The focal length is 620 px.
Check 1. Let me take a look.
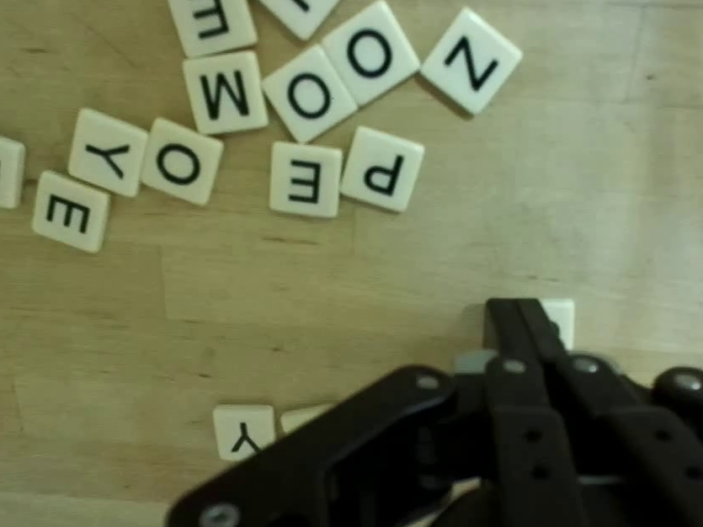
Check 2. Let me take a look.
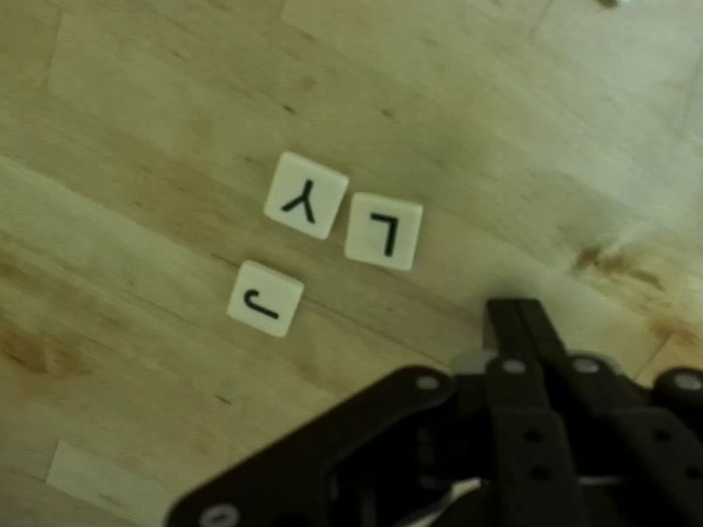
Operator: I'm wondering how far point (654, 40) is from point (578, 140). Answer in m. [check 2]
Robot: 0.027
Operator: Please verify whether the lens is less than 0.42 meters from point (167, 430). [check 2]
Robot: yes
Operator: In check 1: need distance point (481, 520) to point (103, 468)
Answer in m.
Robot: 0.166
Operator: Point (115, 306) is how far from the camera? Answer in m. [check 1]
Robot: 0.191
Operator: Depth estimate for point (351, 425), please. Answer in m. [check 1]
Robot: 0.106
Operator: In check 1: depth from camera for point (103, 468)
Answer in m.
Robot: 0.213
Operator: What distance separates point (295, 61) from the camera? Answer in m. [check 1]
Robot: 0.157
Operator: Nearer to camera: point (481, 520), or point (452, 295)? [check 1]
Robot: point (481, 520)
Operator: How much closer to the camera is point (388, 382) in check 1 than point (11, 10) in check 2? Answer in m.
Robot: 0.047
